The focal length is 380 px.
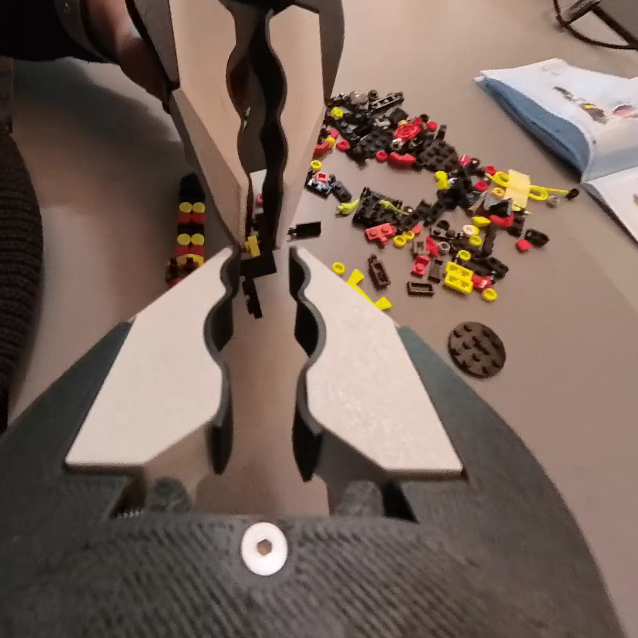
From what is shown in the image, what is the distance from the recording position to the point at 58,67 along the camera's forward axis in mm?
262

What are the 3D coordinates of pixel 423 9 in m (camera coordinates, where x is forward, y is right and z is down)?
(0.385, 0.104, -0.321)

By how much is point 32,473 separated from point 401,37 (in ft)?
1.450

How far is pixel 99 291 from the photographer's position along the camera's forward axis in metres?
0.205

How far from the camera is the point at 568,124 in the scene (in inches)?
12.09

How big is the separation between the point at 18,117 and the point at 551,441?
1.298ft

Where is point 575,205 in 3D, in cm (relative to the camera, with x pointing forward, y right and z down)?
(30.7, 18.5, -8.8)

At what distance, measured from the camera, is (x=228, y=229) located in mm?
147

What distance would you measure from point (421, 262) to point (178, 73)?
179 millimetres

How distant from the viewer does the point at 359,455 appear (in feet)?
0.229

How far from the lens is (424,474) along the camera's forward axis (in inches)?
2.71

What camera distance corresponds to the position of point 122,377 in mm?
75

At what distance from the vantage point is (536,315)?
10.24 inches

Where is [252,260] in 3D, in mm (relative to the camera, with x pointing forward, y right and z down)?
(146, -27, -24)

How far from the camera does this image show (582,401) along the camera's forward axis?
24.3 centimetres

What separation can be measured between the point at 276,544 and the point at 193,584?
0.038 ft
